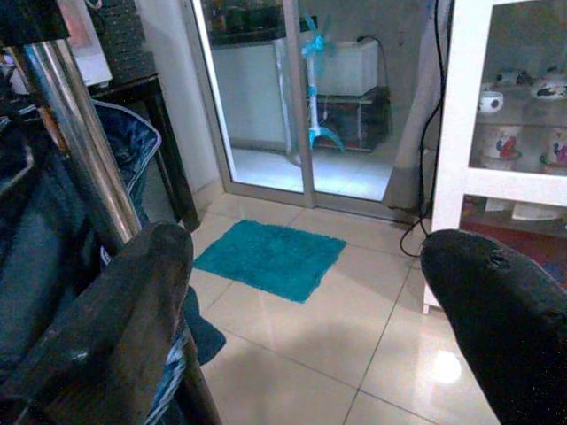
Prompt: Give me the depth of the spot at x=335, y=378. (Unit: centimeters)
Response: 87.5 centimeters

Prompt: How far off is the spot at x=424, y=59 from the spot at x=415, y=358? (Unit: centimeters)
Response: 79.9 centimeters

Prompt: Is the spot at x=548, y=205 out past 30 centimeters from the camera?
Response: Yep

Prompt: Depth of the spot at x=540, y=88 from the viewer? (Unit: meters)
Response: 0.654 meters

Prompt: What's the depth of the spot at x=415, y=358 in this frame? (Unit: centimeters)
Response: 88.7 centimeters

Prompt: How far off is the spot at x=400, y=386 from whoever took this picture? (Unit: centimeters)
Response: 84.0 centimeters

